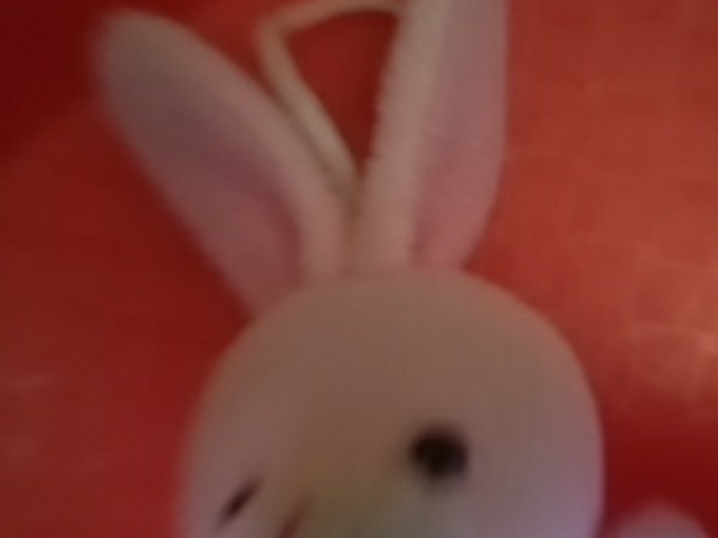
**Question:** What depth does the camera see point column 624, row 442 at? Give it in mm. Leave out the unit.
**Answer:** 79

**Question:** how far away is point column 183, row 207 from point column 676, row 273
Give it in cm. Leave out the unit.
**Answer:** 5.1

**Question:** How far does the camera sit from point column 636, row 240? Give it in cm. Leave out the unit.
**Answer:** 8.1

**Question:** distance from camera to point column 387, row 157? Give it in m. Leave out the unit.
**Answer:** 0.073

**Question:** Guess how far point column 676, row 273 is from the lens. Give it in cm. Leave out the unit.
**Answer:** 8.0

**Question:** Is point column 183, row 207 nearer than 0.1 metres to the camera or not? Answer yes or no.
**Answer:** yes

